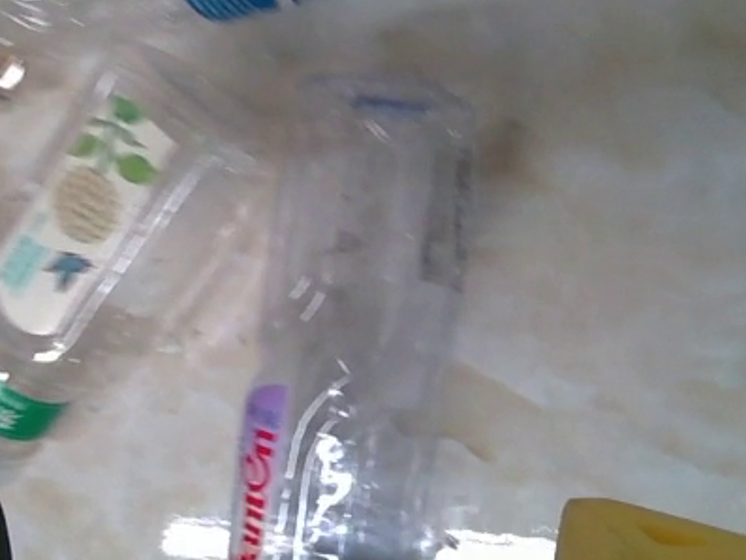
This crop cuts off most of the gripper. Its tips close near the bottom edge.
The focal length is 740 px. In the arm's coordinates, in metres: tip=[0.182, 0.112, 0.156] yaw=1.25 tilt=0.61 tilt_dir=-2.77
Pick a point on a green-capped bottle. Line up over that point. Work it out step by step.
Green-capped bottle: at (61, 277)
Going straight down, the gripper lands at: (475, 372)
Gap right in the image ≈ -0.110 m
Gap up in the image ≈ 0.030 m
Image right, in the arm's axes = (cos(yaw), sin(yaw)) = (cos(1.25), sin(1.25)) = (0.315, 0.949)
Image up, in the arm's axes = (-sin(yaw), cos(yaw)) = (-0.949, 0.315)
Move = gap right × image right + gap up × image up = -0.110 × (0.315, 0.949) + 0.030 × (-0.949, 0.315) = (-0.063, -0.095) m
Target = tip + move = (0.182, 0.112) + (-0.063, -0.095) = (0.119, 0.017) m
Length of the move = √((-0.063)² + (-0.095)²) = 0.114 m
Already lined up (within 0.02 m)? 0.114 ≥ 0.02, so no
